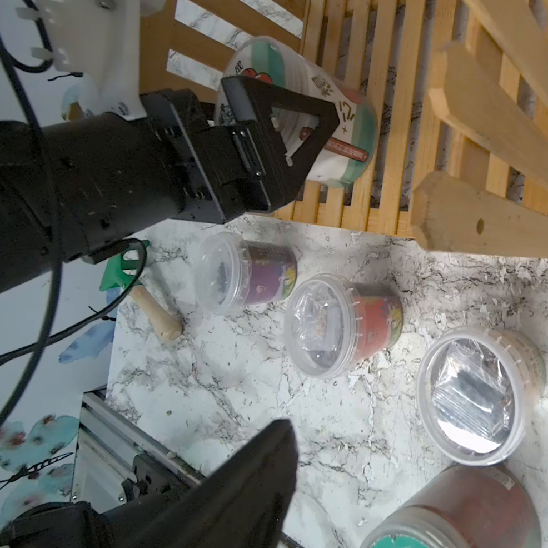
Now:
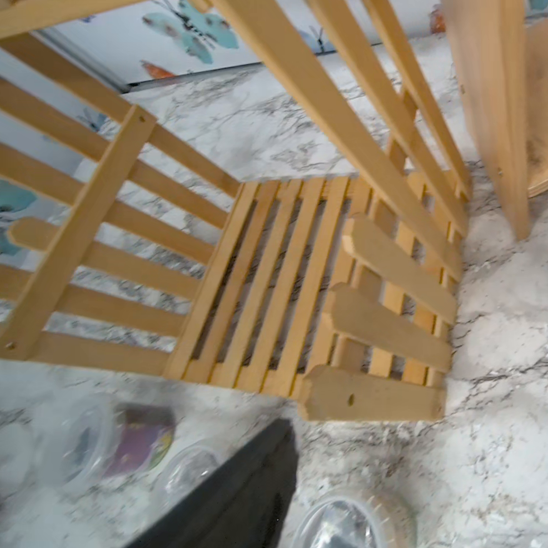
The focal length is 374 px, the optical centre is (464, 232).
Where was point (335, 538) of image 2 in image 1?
[463, 373]
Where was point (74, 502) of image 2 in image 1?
[234, 321]
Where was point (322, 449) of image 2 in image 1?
[436, 287]
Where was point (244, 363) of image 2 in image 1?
[345, 203]
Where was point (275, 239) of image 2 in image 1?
[355, 62]
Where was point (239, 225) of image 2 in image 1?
[314, 53]
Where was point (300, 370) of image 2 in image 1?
[403, 208]
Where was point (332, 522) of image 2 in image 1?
[458, 357]
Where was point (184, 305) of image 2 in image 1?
hidden
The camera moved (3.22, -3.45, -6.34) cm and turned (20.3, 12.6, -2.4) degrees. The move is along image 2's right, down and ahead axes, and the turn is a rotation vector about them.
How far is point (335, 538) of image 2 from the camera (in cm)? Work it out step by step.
Same point in image 1: (463, 373)
Lens distortion: small, but non-square pixels can throw off triangulation
Depth ≈ 23.4 cm
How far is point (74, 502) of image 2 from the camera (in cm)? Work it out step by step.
Same point in image 1: (234, 321)
Lens distortion: small, but non-square pixels can throw off triangulation
Depth ≈ 36.4 cm
